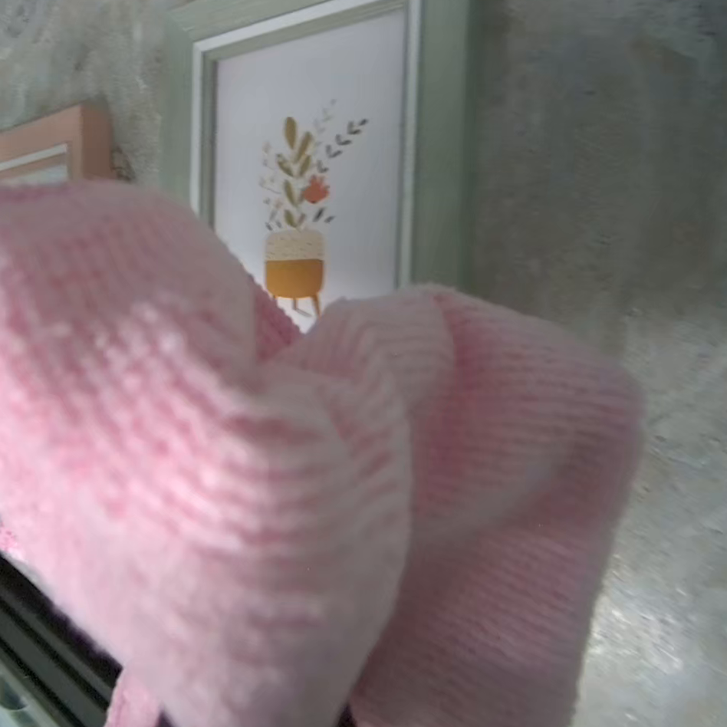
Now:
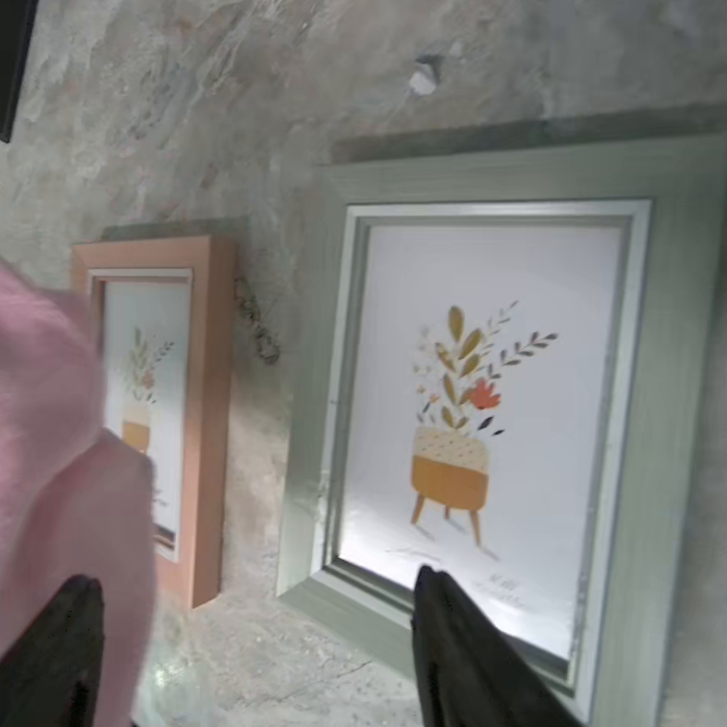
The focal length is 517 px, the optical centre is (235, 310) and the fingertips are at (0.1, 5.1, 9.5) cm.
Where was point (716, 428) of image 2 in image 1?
[487, 170]
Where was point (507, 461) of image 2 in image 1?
[337, 242]
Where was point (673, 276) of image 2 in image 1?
[440, 36]
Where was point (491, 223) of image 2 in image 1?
[309, 32]
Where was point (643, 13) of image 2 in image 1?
out of view
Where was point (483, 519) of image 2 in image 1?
[322, 299]
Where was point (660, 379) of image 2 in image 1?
[441, 134]
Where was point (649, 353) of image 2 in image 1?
[428, 107]
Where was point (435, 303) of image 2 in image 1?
[273, 118]
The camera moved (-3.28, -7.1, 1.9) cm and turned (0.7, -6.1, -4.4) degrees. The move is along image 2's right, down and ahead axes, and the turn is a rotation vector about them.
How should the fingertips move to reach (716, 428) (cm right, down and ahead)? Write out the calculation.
Match in image 1: (487, 170)
Lens distortion: small, but non-square pixels can throw off triangulation
Depth ≈ 15.7 cm
Right of the camera ≈ 14.6 cm
Down from the camera ≈ 3.4 cm
From the fingertips = (right, down, depth) − fingertips = (14.6, 3.4, 15.7) − (0.1, 5.1, 9.5) = (14.5, -1.7, 6.2) cm
Between the fingers? no
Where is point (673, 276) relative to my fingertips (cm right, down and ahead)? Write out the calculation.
Match in image 1: (440, 36)
Lens distortion: small, but non-square pixels can throw off triangulation
Depth ≈ 16.3 cm
Right of the camera = (x − centre x) × depth ÷ focal length = (673 − 235) × 16.3 ÷ 517 = 13.8 cm
Down from the camera = (y − centre y) × depth ÷ focal length = (276 − 310) × 16.3 ÷ 517 = -1.1 cm
From the fingertips = (right, down, depth) − fingertips = (13.8, -1.1, 16.3) − (0.1, 5.1, 9.5) = (13.7, -6.2, 6.8) cm
Between the fingers? no
